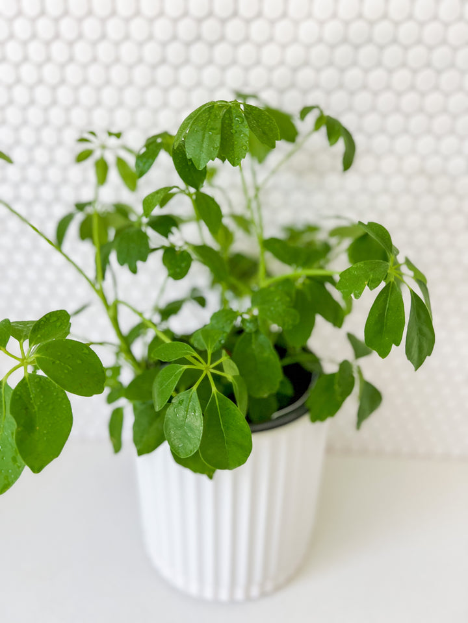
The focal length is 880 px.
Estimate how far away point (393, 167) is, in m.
0.77
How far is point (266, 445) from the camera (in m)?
0.66
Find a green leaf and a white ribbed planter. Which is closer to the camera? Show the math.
Green leaf: pixel (39, 420), depth ≈ 49.3 cm
White ribbed planter: pixel (234, 514), depth ≈ 69.5 cm
Comparison: 49.3 < 69.5
Answer: green leaf
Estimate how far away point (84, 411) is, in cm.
92.0
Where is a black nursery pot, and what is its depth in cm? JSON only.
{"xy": [296, 402], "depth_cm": 69.0}
